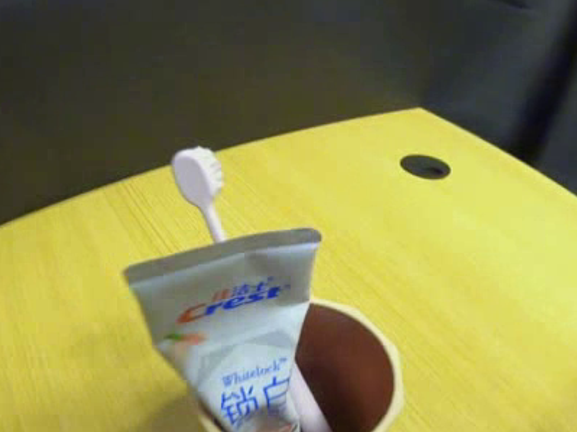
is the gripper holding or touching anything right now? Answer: nothing that can be seen
Give an estimate of the distance between the surface at (x=346, y=80) and the surface at (x=300, y=39). Answer: 7.8 cm.
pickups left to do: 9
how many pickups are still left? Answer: 9 pickups
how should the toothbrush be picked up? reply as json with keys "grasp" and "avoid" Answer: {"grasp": "pinch the handle just below the head and lift it straight up", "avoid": "touching the bristles"}
How much distance lies between the pale toothbrush at (x=198, y=181) and the surface at (x=352, y=9), point to point? Answer: 29.5 cm.
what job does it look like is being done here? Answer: it looks like toothbrushing things are being put into or taken out of a cup on the table.
